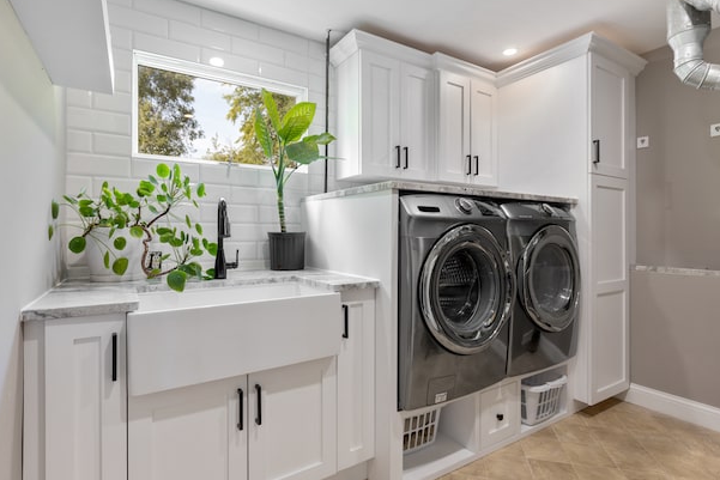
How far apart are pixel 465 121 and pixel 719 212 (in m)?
1.69

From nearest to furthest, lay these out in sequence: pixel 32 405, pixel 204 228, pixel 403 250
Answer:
pixel 32 405, pixel 403 250, pixel 204 228

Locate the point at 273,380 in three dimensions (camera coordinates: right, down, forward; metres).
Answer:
(-0.34, 0.55, 1.49)

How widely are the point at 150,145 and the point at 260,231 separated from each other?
29.9 inches

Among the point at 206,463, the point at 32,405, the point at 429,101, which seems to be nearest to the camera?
the point at 32,405

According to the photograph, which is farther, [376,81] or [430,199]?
[376,81]

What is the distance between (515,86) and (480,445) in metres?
2.41

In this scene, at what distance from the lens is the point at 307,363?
156 cm

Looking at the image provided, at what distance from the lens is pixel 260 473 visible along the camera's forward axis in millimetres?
1458

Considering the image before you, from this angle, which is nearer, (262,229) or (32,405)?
(32,405)

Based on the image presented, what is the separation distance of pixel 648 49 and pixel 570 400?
8.11 feet

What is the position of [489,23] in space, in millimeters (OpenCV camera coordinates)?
(803, -1348, 2347)

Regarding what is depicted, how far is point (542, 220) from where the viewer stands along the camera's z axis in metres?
2.14

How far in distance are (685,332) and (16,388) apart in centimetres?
330

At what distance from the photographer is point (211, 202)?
218 centimetres

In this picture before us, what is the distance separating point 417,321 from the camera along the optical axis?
1.65m

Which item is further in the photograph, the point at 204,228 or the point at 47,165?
the point at 204,228

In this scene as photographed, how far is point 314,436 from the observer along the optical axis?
1.58 meters

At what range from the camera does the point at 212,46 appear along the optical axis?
219 centimetres

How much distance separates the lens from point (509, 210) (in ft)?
6.72

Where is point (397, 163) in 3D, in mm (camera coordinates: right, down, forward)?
(245, -507, 2498)

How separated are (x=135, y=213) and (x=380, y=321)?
1371mm

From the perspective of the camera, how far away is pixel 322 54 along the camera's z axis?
2.56 m
